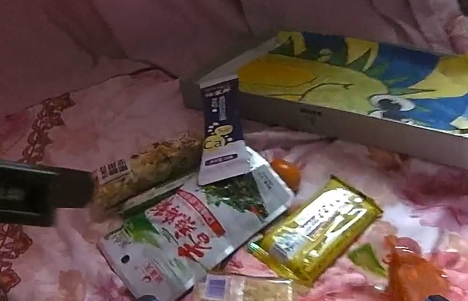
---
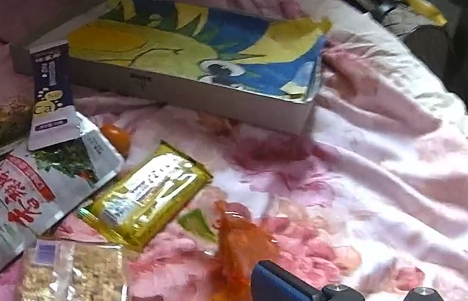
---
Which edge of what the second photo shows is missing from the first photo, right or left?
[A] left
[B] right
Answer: B
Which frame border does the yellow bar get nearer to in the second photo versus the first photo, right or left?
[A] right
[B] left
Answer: B
